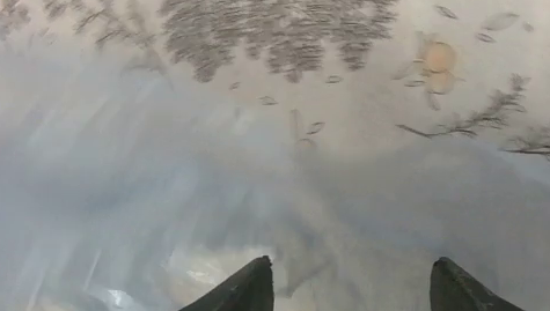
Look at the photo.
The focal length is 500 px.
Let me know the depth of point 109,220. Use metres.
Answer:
0.27 metres
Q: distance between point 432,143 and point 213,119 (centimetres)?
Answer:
10 centimetres
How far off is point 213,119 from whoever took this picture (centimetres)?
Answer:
23 centimetres
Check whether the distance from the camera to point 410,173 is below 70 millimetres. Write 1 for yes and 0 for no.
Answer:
0
